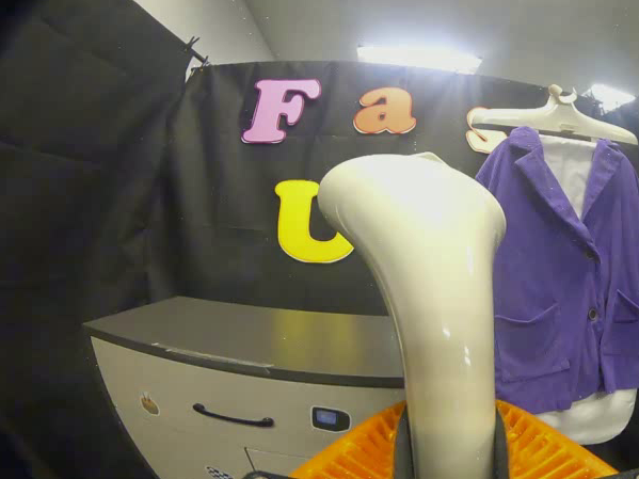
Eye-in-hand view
the garment steamer at [431, 334] depth: 116 millimeters.
distance camera to the spot at [307, 10]: 2101 millimeters.
depth to the spot at [320, 64]: 1244 millimeters.
